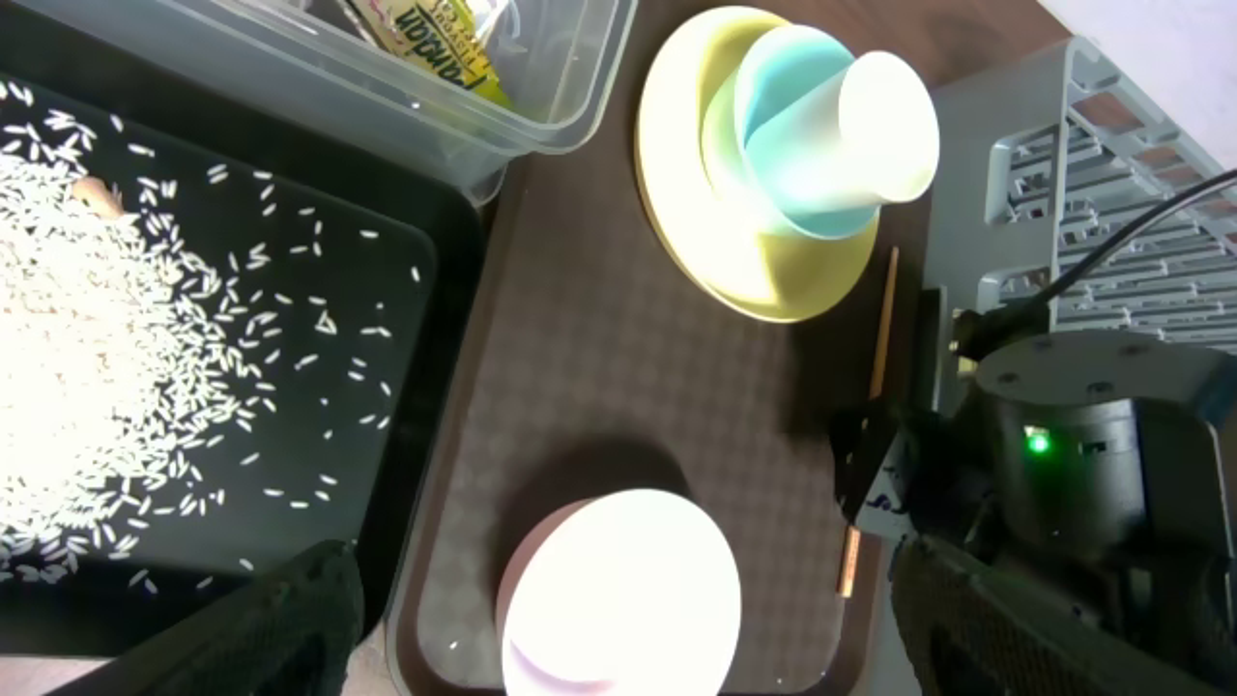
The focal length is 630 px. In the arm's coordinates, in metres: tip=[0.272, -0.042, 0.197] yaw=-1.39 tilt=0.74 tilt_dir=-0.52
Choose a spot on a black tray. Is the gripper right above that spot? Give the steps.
Black tray: pixel (397, 290)
Where the gripper would land: (380, 462)
Error right in the image ≈ 0.004 m
Error up in the image ≈ 0.074 m
Image right, in the arm's axes = (cos(yaw), sin(yaw)) = (cos(-1.39), sin(-1.39)) = (0.180, -0.984)
Image up, in the arm's axes = (-sin(yaw), cos(yaw)) = (0.984, 0.180)
Move = error right · image right + error up · image up = 0.004 · (0.180, -0.984) + 0.074 · (0.984, 0.180) = (0.074, 0.009) m
Target = tip + move = (0.272, -0.042) + (0.074, 0.009) = (0.346, -0.033) m
Length of the move = √(0.074² + 0.009²) = 0.075 m
Lined up (within 0.02 m)? 0.075 ≥ 0.02, so no
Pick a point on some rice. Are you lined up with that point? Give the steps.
Rice: pixel (78, 387)
Where the gripper would land: (380, 462)
Error right in the image ≈ -0.103 m
Error up in the image ≈ 0.029 m
Image right, in the arm's axes = (cos(yaw), sin(yaw)) = (cos(-1.39), sin(-1.39)) = (0.180, -0.984)
Image up, in the arm's axes = (-sin(yaw), cos(yaw)) = (0.984, 0.180)
Move = error right · image right + error up · image up = -0.103 · (0.180, -0.984) + 0.029 · (0.984, 0.180) = (0.010, 0.107) m
Target = tip + move = (0.272, -0.042) + (0.010, 0.107) = (0.282, 0.065) m
Length of the move = √(0.010² + 0.107²) = 0.107 m
Lined up (within 0.02 m)? 0.107 ≥ 0.02, so no
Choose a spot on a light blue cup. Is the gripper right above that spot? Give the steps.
Light blue cup: pixel (777, 89)
Where the gripper would land: (380, 462)
Error right in the image ≈ 0.205 m
Error up in the image ≈ 0.209 m
Image right, in the arm's axes = (cos(yaw), sin(yaw)) = (cos(-1.39), sin(-1.39)) = (0.180, -0.984)
Image up, in the arm's axes = (-sin(yaw), cos(yaw)) = (0.984, 0.180)
Move = error right · image right + error up · image up = 0.205 · (0.180, -0.984) + 0.209 · (0.984, 0.180) = (0.243, -0.164) m
Target = tip + move = (0.272, -0.042) + (0.243, -0.164) = (0.515, -0.206) m
Length of the move = √(0.243² + (-0.164)²) = 0.293 m
Lined up (within 0.02 m)? 0.293 ≥ 0.02, so no
